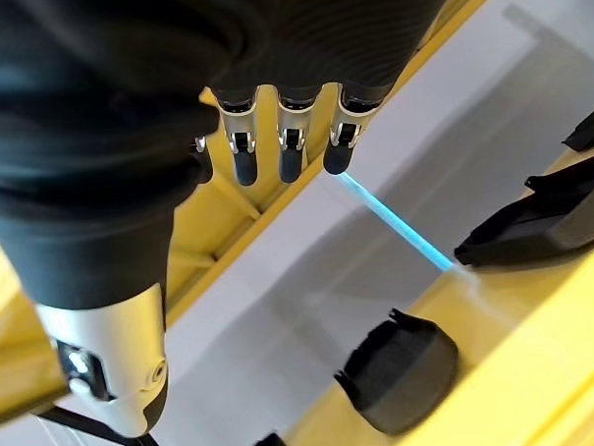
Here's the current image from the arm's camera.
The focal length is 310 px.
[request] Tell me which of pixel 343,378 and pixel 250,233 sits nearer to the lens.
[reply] Pixel 343,378 is in front.
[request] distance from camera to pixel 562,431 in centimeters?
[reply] It's 18.5 centimetres away.
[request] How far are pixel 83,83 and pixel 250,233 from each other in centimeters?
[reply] roughly 60.2 centimetres
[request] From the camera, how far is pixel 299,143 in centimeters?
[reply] That's 17.3 centimetres.
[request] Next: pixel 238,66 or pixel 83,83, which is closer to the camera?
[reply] The nearer one is pixel 83,83.
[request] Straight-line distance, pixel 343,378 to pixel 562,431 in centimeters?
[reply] approx 26.2 centimetres
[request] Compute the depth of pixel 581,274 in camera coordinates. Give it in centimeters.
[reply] 28.1 centimetres.
